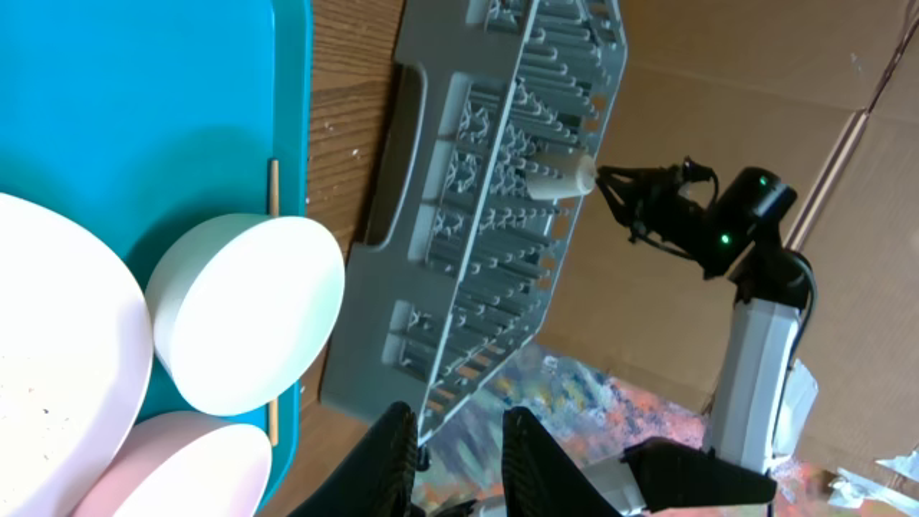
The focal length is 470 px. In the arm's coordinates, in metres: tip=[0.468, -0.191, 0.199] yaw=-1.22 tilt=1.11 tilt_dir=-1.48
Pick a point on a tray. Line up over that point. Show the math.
Tray: pixel (154, 88)
Where the gripper would land: left of the picture
Gap right in the picture ≈ 0.080 m
Gap up in the picture ≈ 0.010 m
Picture right, in the arm's axes = (cos(yaw), sin(yaw)) = (cos(-1.22), sin(-1.22)) = (0.344, -0.939)
Picture up, in the arm's axes = (-sin(yaw), cos(yaw)) = (0.939, 0.344)
Move = gap right · picture right + gap up · picture up = 0.080 · (0.344, -0.939) + 0.010 · (0.939, 0.344) = (0.037, -0.072) m
New position = tip + move = (0.468, -0.191) + (0.037, -0.072) = (0.505, -0.263) m
Distance to move = √(0.037² + (-0.072)²) = 0.081 m
Lined up to begin with (within 0.02 m)? 0.081 ≥ 0.02, so no
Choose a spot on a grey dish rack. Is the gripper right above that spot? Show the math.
Grey dish rack: pixel (511, 63)
Where the gripper would land: left of the picture
Gap right in the picture ≈ 0.272 m
Gap up in the picture ≈ -0.013 m
Picture right, in the arm's axes = (cos(yaw), sin(yaw)) = (cos(-1.22), sin(-1.22)) = (0.344, -0.939)
Picture up, in the arm's axes = (-sin(yaw), cos(yaw)) = (0.939, 0.344)
Move = gap right · picture right + gap up · picture up = 0.272 · (0.344, -0.939) + (-0.013) · (0.939, 0.344) = (0.081, -0.260) m
New position = tip + move = (0.468, -0.191) + (0.081, -0.260) = (0.549, -0.451) m
Distance to move = √(0.081² + (-0.260)²) = 0.272 m
Lined up (within 0.02 m)? 0.272 ≥ 0.02, so no
